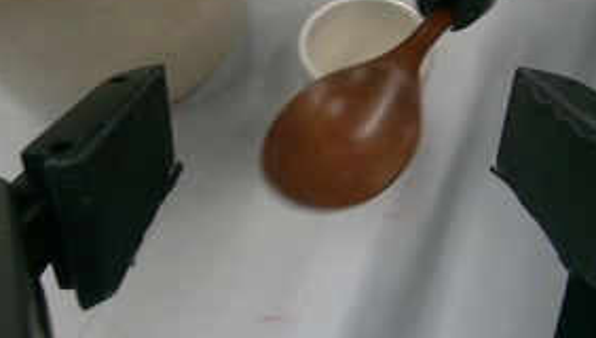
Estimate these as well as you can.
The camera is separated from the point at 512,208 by 0.242 meters.
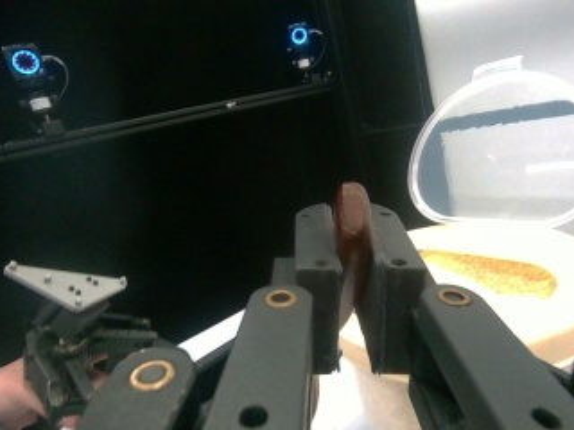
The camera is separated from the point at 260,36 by 1.384 meters.
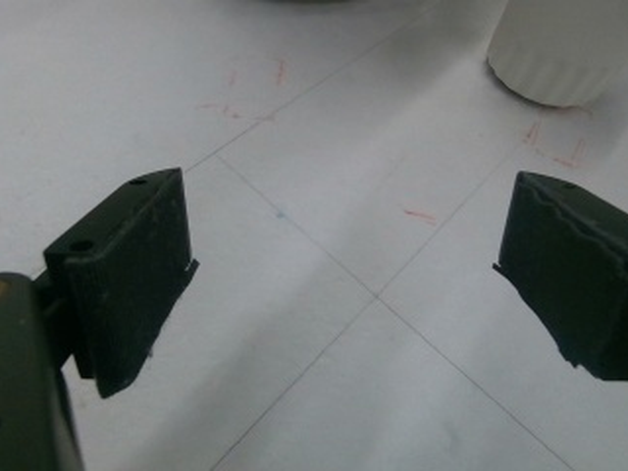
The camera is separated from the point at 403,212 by 0.177 meters.
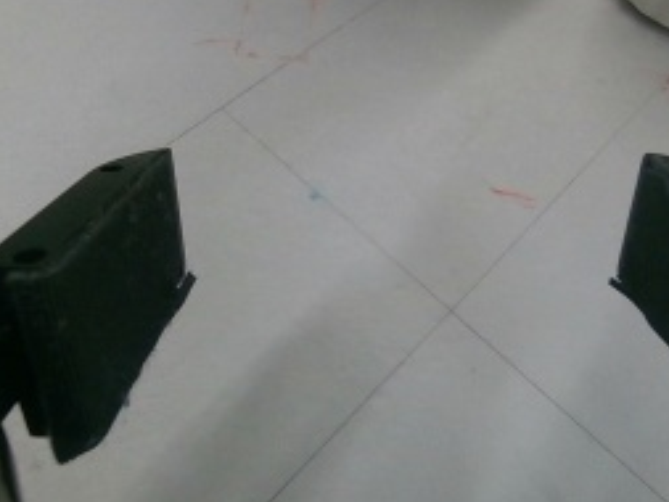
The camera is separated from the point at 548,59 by 0.191 meters.
